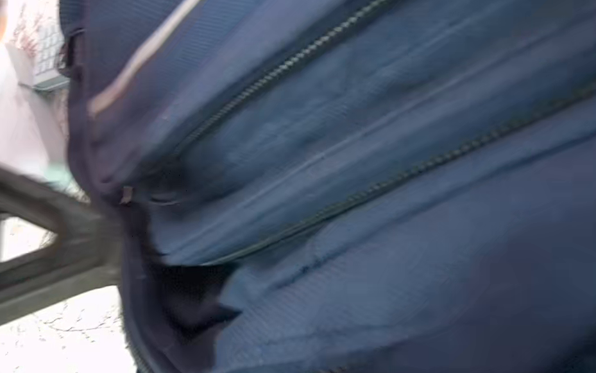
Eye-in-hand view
Prompt: How far into the scene is the spot at (414, 101), counting from the camera? Tell me briefly.
Response: 8.4 centimetres, roughly.

Prompt: Would you say the spot at (411, 122) lies more than 13 centimetres from where the camera is? Write 1 for yes and 0 for no.
Response: 0

Prompt: Camera-to-spot at (367, 97) range? Answer in a sentence.
Response: I'd estimate 8.9 centimetres.

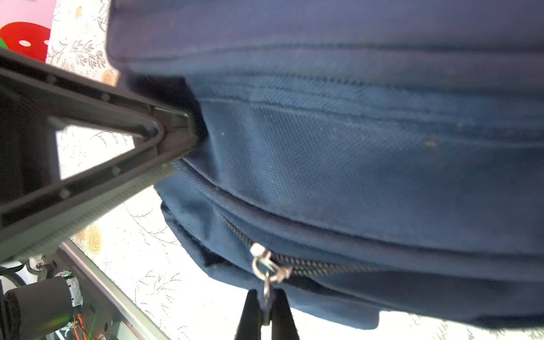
Prompt: How far into the scene is the spot at (213, 24), counting from the camera? Tell me briefly.
Response: 7.3 centimetres, roughly.

Prompt: Would you say the spot at (281, 16) lies more than 15 centimetres from where the camera is? Write 1 for yes and 0 for no.
Response: 0

Prompt: Camera-to-spot at (265, 289) range? Answer in a sentence.
Response: I'd estimate 8.7 centimetres.

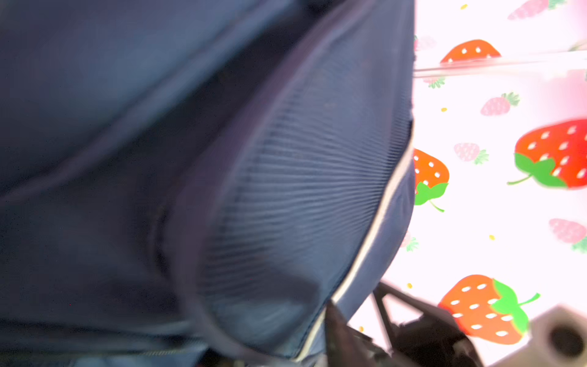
Prompt: How far into the scene is the spot at (457, 230), counting from the camera? Tell me briefly.
Response: 62.5 centimetres, roughly.

Prompt: Would you say the spot at (452, 165) lies more than 30 centimetres from where the camera is? Write 1 for yes and 0 for no.
Response: 1

Prompt: Camera-to-spot at (422, 346) range? Answer in a sentence.
Response: I'd estimate 19.1 centimetres.

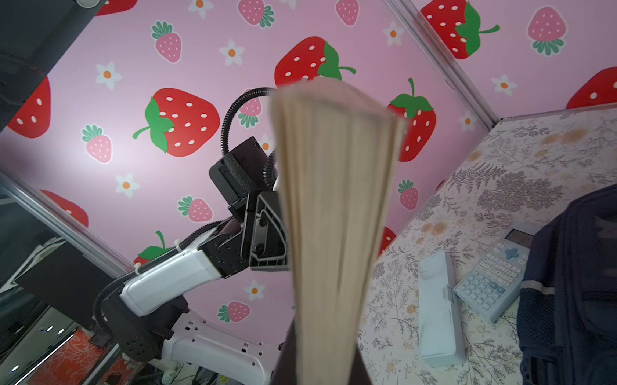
Prompt: How far into the scene is the spot at (455, 260), counting from the camera? Tell me briefly.
Response: 48.6 centimetres, roughly.

Prompt: Would you say the spot at (601, 161) lies more than 22 centimetres from where the camera is? Write 1 for yes and 0 for no.
Response: 1

Prompt: Camera-to-spot at (390, 60) range? Answer in a sentence.
Response: I'd estimate 69.2 centimetres.

